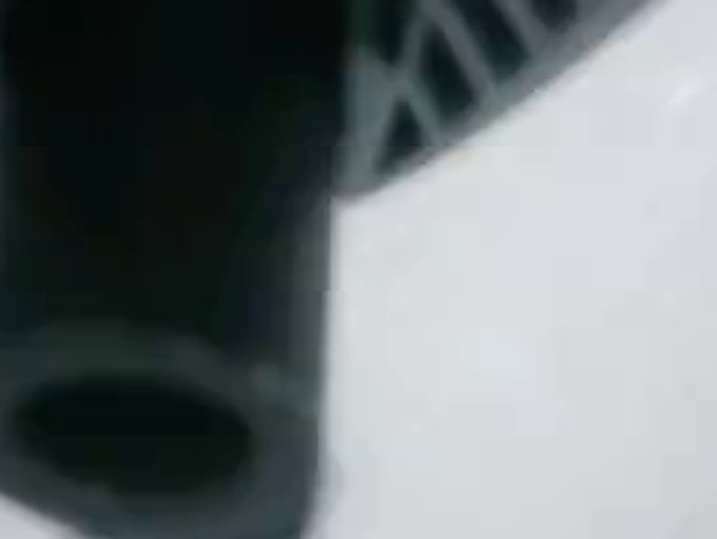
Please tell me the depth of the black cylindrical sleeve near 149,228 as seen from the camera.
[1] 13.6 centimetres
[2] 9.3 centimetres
[2] 9.3 centimetres
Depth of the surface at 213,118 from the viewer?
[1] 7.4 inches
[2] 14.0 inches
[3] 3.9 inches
[3] 3.9 inches
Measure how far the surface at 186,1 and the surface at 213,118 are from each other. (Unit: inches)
0.5 inches.
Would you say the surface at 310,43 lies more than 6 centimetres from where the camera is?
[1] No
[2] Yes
[2] Yes
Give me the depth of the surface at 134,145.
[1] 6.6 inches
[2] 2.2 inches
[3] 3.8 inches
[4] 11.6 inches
[3] 3.8 inches
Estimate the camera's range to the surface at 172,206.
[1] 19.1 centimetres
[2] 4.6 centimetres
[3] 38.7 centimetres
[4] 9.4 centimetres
[4] 9.4 centimetres
